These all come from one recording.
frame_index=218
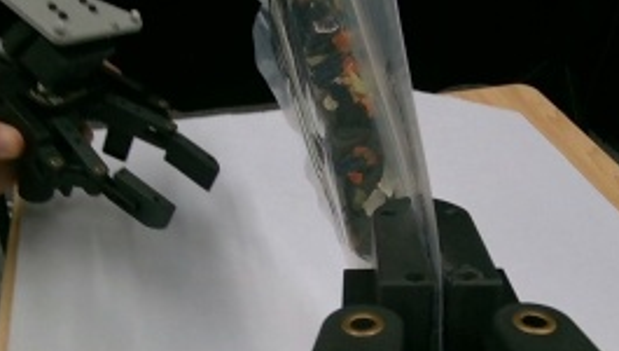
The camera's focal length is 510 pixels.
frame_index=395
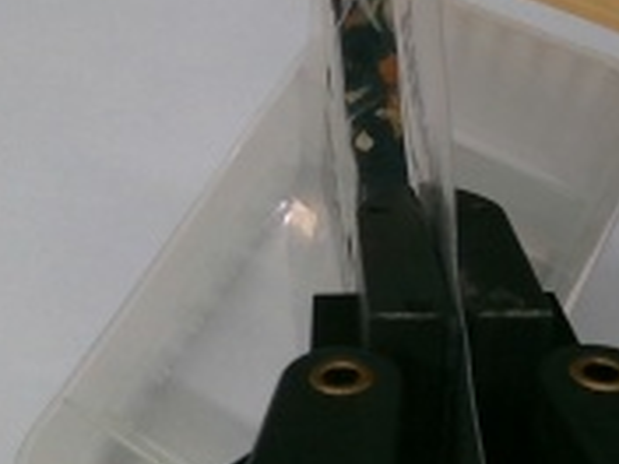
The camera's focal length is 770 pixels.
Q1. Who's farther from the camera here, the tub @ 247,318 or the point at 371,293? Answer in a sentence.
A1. The tub @ 247,318 lies farther out.

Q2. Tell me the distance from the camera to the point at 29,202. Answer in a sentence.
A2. It's 36.9 centimeters away.

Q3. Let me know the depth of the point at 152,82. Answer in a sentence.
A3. The point at 152,82 sits about 38.7 centimeters away.

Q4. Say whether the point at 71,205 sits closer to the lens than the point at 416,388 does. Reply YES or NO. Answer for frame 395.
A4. NO

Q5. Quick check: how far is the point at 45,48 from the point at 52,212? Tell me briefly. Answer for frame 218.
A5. About 16.9 centimeters apart.

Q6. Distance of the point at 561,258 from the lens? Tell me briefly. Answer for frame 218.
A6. Around 40.3 centimeters.

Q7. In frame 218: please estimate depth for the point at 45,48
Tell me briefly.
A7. Somewhere near 30.7 centimeters.

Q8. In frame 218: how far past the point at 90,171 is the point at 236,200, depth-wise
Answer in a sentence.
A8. It's 13.9 centimeters deeper.

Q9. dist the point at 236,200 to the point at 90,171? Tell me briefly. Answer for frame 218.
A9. ~15.4 centimeters

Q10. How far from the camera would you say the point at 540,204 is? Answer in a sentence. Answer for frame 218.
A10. It's 45.3 centimeters away.

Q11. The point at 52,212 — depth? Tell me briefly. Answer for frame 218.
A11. About 43.0 centimeters from the camera.

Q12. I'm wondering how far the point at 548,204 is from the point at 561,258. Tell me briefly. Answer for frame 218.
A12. Best guess: 6.7 centimeters.

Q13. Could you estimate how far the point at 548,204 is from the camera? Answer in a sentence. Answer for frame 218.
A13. It's about 45.3 centimeters away.

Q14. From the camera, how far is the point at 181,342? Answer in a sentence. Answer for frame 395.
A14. The depth is 33.0 centimeters.

